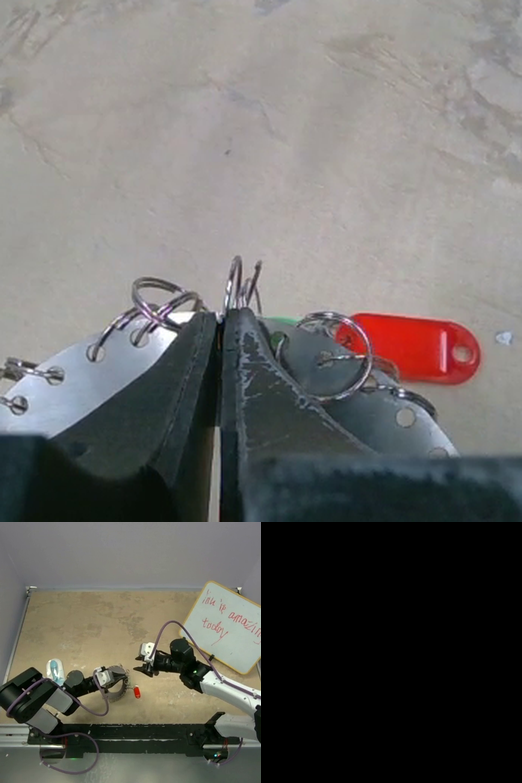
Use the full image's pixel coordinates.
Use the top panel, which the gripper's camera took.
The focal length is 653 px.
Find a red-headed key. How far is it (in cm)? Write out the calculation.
Position in the image: (409, 349)
Edges: (373, 344), (480, 356)
Size in pixels = √((480 − 373)² + (356 − 344)²) = 108 px
Real size ≈ 3.6 cm
Depth = focal length × real size / size in pixels = 653 × 3.6 / 108 = 21.8 cm
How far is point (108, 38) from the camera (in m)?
0.354
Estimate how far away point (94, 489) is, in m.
0.041
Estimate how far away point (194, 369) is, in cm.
10.4
